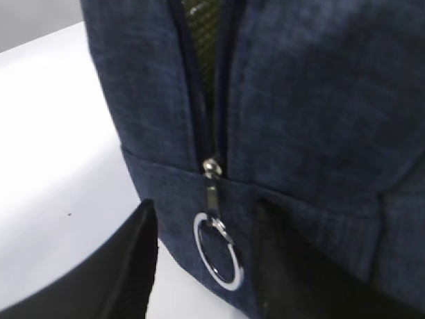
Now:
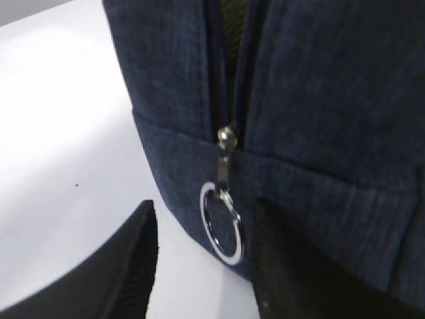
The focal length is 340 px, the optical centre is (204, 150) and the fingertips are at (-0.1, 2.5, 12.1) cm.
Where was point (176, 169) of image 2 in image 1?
[165, 200]
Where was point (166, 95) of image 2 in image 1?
[153, 132]
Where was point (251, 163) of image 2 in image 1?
[235, 190]
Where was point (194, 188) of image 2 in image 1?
[182, 217]
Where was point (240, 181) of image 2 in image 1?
[228, 208]
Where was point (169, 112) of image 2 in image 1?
[157, 147]
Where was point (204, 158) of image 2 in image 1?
[192, 188]
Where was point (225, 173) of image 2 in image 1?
[214, 201]
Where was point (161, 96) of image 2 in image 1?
[148, 134]
